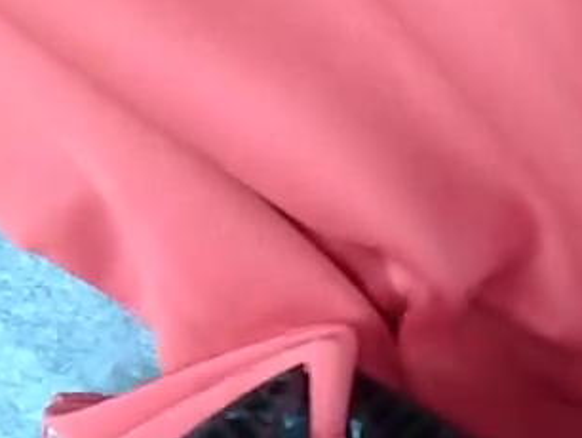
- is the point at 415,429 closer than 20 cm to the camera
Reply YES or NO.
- YES
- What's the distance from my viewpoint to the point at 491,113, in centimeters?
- 11.7 cm
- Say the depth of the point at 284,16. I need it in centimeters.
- 11.9 cm
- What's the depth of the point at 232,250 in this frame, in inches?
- 5.4 in
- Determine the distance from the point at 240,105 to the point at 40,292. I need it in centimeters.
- 7.5 cm
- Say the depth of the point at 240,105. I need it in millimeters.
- 124 mm
